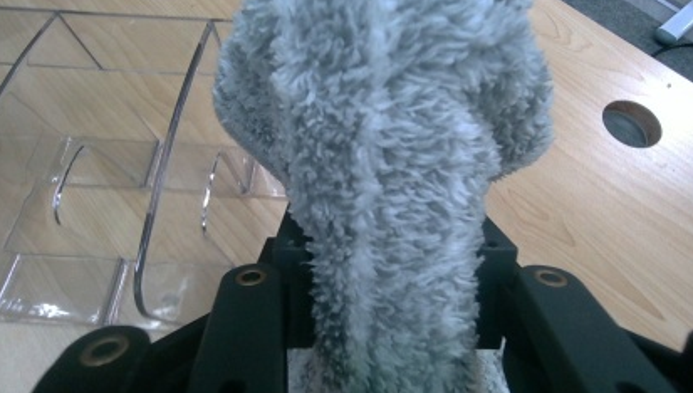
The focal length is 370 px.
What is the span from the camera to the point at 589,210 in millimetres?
284

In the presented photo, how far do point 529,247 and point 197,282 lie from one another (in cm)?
24.1

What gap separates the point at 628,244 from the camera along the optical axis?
27.4 cm

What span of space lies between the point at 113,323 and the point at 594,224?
35.4cm

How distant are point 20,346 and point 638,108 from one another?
1.688 ft

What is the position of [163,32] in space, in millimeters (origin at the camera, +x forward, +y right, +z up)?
(343, -174, 156)

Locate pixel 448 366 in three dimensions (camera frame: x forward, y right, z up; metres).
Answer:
(0.074, 0.021, -0.034)

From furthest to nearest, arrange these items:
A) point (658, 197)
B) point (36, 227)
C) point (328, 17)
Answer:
1. point (658, 197)
2. point (36, 227)
3. point (328, 17)

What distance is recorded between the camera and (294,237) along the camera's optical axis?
0.261 feet

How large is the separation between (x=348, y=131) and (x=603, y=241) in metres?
0.29

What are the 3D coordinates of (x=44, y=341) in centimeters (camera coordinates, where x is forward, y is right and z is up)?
(23.5, -19.6, -9.4)

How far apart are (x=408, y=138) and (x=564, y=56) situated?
0.37 meters

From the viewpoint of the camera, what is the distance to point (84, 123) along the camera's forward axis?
0.30 meters

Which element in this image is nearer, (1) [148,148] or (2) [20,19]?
(1) [148,148]

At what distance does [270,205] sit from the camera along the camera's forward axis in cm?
27.7

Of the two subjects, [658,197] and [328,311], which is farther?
[658,197]

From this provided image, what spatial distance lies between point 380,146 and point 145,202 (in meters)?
0.26

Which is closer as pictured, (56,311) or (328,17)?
(328,17)

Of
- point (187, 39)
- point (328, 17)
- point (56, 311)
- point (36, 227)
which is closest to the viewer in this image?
point (328, 17)

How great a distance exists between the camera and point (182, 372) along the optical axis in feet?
0.20

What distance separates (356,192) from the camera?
2.68 inches

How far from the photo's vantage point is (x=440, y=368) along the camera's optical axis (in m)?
0.07

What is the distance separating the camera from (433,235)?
69 mm
